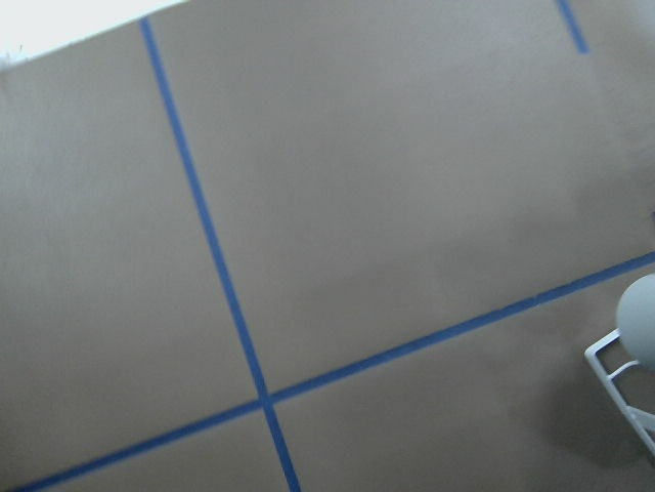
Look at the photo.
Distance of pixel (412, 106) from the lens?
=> Its depth is about 472 mm.
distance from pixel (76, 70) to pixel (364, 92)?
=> It comes to 299 mm.
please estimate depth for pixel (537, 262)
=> Looks like 450 mm.
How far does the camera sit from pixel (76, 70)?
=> Its depth is about 491 mm.
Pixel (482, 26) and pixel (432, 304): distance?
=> Looks like 284 mm.
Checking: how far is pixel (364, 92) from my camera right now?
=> 476 mm or so.
